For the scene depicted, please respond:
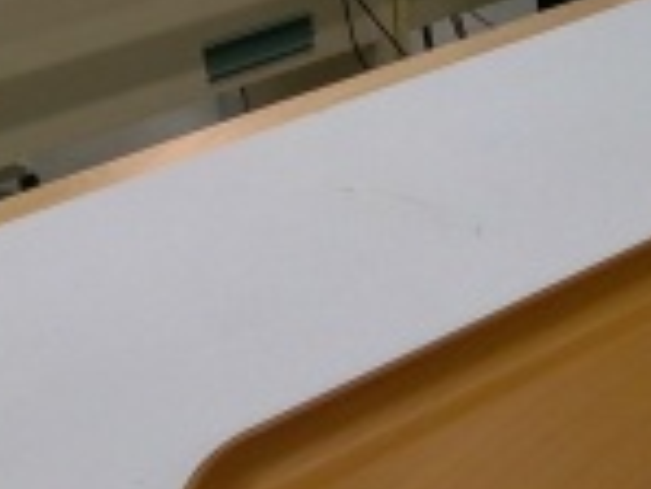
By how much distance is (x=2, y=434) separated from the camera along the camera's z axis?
268 millimetres

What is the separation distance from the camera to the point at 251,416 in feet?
0.867

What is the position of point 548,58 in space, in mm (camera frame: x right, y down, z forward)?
(111, -93, 528)

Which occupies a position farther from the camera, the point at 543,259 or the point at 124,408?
the point at 543,259

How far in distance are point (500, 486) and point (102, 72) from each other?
4.378 ft

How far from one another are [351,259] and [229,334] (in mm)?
59

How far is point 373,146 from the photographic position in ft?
1.464

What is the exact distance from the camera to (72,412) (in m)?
0.276

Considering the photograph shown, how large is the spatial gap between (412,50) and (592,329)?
1.514 metres

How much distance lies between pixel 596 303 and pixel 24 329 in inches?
7.42

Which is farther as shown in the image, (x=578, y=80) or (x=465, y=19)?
(x=465, y=19)

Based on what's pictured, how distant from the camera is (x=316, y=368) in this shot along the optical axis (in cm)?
28.3

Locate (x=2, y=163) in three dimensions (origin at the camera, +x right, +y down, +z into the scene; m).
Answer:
(-0.494, -0.125, 1.412)

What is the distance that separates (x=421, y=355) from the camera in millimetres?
259

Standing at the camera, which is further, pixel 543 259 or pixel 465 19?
pixel 465 19

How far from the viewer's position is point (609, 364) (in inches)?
10.39

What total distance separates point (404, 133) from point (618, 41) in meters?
0.148

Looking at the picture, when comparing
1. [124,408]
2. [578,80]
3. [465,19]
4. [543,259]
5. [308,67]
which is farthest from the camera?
[465,19]

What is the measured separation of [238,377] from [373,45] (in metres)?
1.484

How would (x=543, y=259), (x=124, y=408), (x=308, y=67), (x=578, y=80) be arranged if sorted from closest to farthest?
1. (x=124, y=408)
2. (x=543, y=259)
3. (x=578, y=80)
4. (x=308, y=67)

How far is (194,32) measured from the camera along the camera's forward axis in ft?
5.014

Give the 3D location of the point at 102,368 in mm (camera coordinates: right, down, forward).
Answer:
(-72, 40, 297)

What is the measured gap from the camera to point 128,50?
1.473 meters
